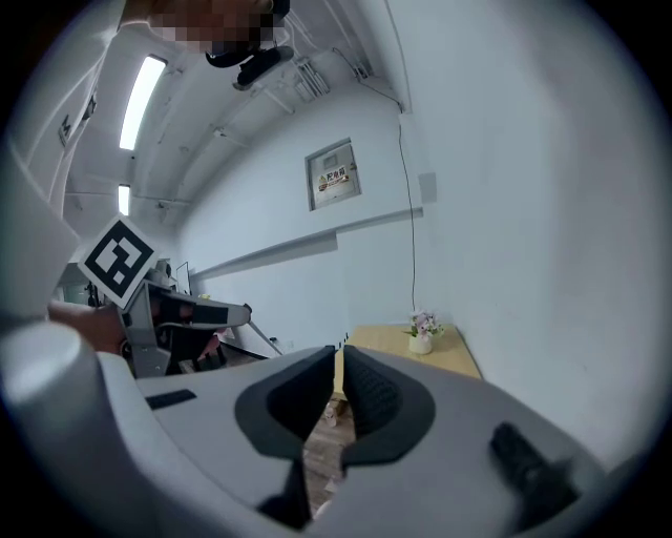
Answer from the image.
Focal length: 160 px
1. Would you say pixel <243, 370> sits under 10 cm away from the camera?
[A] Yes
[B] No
[A] Yes
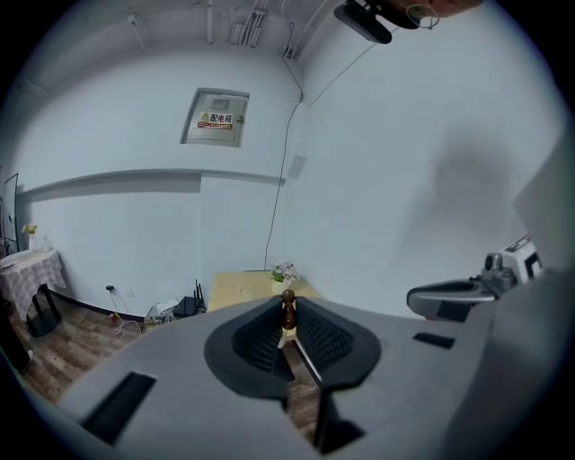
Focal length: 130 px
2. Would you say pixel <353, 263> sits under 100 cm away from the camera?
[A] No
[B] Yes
[B] Yes
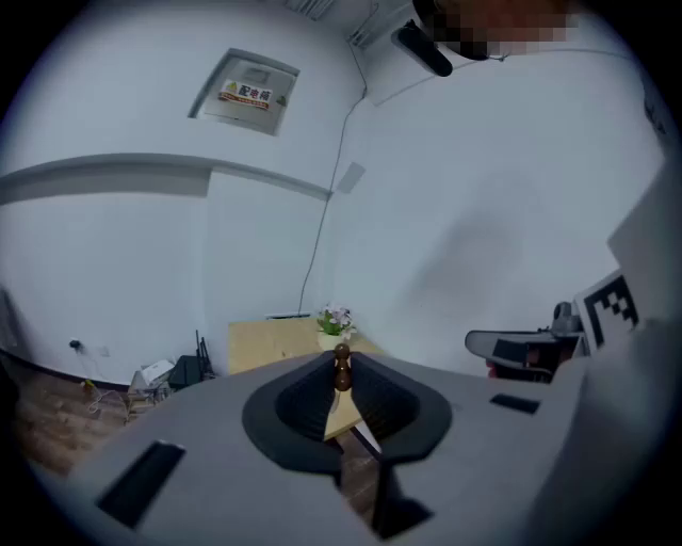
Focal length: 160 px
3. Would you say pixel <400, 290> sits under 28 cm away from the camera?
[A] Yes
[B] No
[B] No
